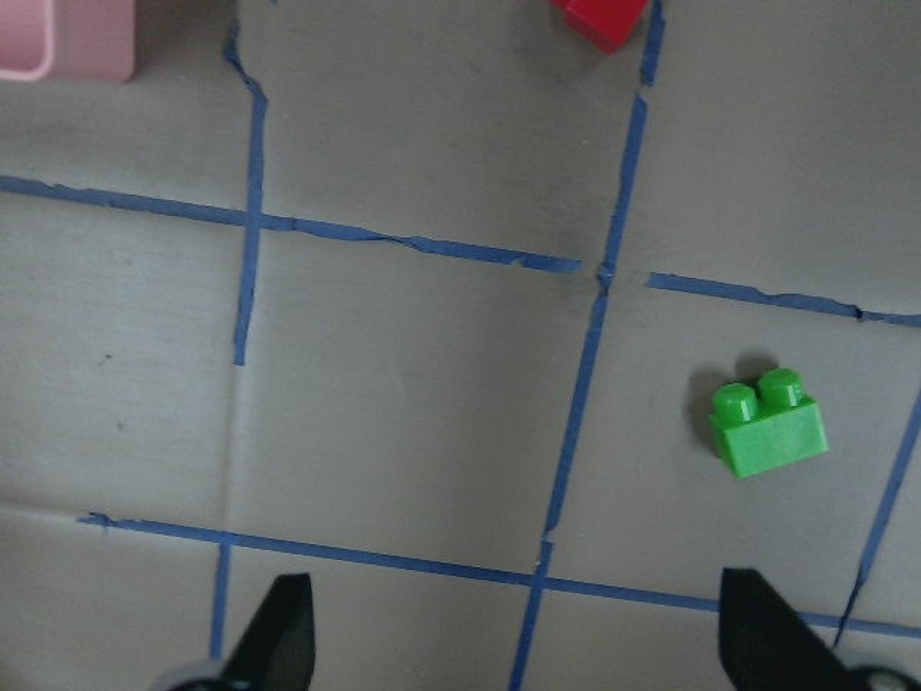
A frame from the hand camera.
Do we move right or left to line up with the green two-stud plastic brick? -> right
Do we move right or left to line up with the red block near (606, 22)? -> right
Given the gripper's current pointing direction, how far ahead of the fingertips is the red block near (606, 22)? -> 24.0 cm
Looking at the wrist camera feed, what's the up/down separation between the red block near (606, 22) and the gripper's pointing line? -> 21.7 cm up
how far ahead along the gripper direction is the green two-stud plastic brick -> 27.7 cm
